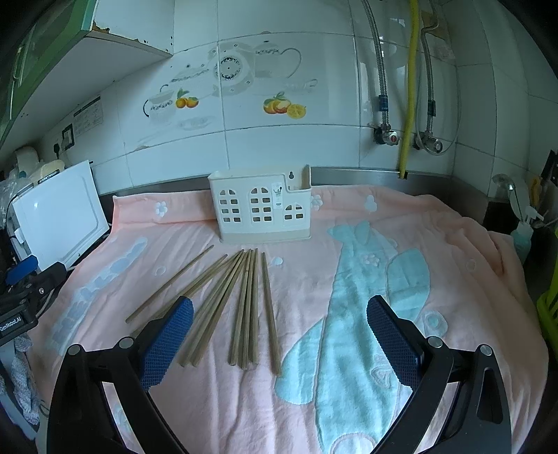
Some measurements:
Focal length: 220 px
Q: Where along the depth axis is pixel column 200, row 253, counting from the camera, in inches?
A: 16.2
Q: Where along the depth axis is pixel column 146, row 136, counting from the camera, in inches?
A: 18.3
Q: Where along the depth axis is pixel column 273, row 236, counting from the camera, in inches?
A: 17.0
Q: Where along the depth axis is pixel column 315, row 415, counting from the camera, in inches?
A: 6.2
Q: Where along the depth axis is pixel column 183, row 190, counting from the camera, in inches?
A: 20.7
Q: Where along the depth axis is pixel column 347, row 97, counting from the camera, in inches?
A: 16.2
